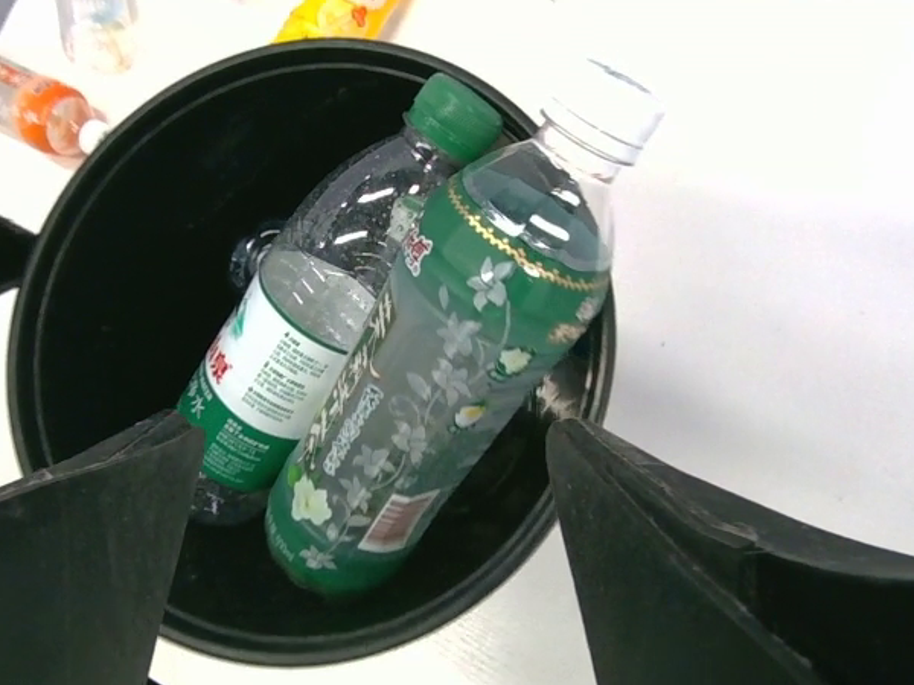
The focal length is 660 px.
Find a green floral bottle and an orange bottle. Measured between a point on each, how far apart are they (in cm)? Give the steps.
Green floral bottle: pixel (434, 344), depth ≈ 19.9 cm
Orange bottle: pixel (3, 89), depth ≈ 57.5 cm
Gap in the image plane ≈ 41.5 cm
Depth gap = 57.5 − 19.9 = 37.6 cm
Straight-line distance = √(gap in the image plane² + depth gap²) = √(41.5² + 37.6²) = 56.0 cm
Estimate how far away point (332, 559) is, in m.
0.25
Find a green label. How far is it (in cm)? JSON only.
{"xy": [274, 360], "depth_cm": 25.8}
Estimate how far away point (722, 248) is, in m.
0.47
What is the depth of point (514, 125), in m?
0.23
